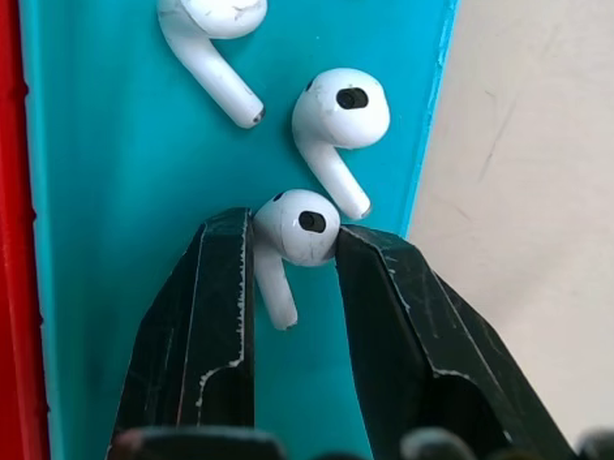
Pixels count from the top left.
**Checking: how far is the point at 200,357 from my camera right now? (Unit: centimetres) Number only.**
6.1

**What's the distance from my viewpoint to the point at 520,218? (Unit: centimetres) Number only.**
12.9

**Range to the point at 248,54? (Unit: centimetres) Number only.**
9.0

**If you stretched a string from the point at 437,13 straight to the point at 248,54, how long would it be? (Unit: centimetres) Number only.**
3.7

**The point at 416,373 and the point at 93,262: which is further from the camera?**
point at 93,262

